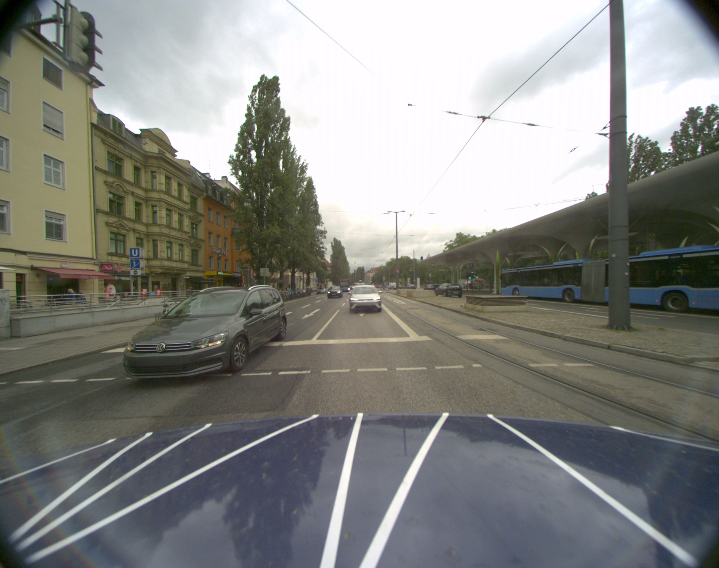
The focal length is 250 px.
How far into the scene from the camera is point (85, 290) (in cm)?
1885

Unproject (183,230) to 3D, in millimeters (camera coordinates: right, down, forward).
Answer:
(-19292, -5813, 27906)

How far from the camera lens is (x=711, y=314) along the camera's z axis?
11.7 meters

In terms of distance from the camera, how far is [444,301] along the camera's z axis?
19688mm

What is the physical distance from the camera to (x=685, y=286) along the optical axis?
1160cm

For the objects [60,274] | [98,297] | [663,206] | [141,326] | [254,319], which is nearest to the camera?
[254,319]

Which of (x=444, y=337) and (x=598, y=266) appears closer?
(x=444, y=337)

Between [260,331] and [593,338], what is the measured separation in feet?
27.8

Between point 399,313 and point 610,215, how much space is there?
30.3ft

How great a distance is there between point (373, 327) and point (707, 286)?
14579 millimetres

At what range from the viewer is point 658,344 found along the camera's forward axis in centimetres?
585

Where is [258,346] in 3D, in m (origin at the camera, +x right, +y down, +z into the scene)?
(-2.27, 1.42, 5.68)

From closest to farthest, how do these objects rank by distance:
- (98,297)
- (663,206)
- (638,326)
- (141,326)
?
1. (638,326)
2. (141,326)
3. (663,206)
4. (98,297)

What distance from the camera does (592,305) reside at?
666 inches

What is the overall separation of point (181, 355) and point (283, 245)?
101ft

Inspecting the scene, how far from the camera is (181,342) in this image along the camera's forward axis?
13.9 ft

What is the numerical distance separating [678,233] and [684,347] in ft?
100.0

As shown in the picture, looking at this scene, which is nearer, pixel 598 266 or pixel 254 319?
pixel 254 319

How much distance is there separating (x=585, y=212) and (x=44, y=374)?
25.3 metres

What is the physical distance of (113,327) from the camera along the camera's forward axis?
38.0 ft

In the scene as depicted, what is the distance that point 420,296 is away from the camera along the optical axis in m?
24.6

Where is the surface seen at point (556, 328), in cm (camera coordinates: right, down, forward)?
(628, 143, 800)

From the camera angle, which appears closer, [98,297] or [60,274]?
[60,274]
